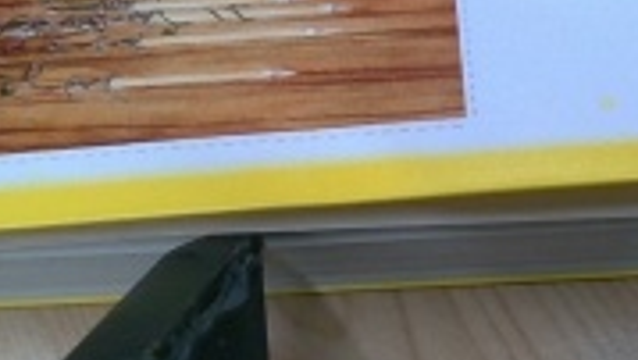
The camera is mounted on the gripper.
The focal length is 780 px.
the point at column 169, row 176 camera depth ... 0.097m
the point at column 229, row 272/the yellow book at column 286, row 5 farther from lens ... The yellow book at column 286, row 5
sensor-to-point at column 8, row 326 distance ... 0.116m
